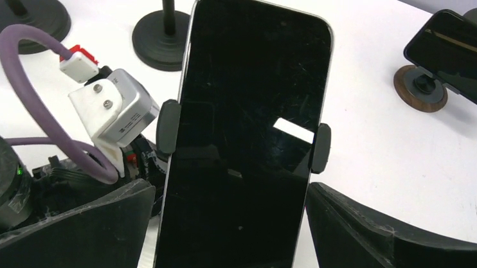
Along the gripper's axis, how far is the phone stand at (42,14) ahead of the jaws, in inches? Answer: around 12.9 in
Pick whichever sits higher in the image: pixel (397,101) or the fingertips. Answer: pixel (397,101)
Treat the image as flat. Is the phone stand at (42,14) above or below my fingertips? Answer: above
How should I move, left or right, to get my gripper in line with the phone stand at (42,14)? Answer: left
